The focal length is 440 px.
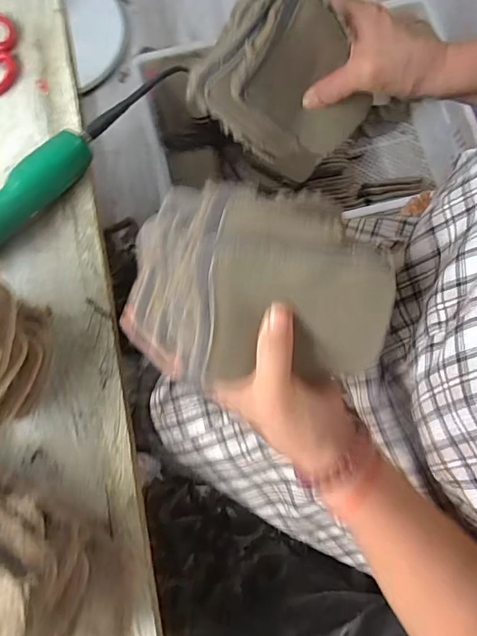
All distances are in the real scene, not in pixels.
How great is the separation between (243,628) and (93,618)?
513 mm

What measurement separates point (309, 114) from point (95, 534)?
1.291 ft

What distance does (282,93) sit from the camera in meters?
0.354

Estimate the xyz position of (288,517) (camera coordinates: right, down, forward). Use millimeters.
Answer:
(48, 185, 420)

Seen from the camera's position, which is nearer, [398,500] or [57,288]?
[398,500]

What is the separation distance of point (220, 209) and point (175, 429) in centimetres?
24.3

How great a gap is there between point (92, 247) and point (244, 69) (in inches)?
8.54

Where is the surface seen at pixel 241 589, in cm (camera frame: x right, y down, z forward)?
(0.8, 46.7, 79.4)

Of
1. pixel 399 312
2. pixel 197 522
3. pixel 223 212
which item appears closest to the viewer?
pixel 223 212

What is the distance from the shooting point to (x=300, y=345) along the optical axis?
27.0 centimetres

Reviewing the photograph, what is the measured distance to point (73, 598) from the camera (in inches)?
13.79

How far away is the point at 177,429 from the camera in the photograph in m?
0.417

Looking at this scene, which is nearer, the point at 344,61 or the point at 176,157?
the point at 344,61

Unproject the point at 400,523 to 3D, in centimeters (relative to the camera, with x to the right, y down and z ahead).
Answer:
(10.4, 13.0, 28.3)

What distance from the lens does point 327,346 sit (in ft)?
0.904

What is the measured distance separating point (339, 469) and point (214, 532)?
646mm

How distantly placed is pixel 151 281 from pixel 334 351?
0.126 m

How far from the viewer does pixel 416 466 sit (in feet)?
1.251

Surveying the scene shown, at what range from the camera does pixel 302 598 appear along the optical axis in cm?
75.9

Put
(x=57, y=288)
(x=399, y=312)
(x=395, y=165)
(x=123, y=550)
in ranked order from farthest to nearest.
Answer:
1. (x=395, y=165)
2. (x=57, y=288)
3. (x=123, y=550)
4. (x=399, y=312)

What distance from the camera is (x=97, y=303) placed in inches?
16.66

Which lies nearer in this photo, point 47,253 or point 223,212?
point 223,212

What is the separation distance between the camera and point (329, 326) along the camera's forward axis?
0.880 feet
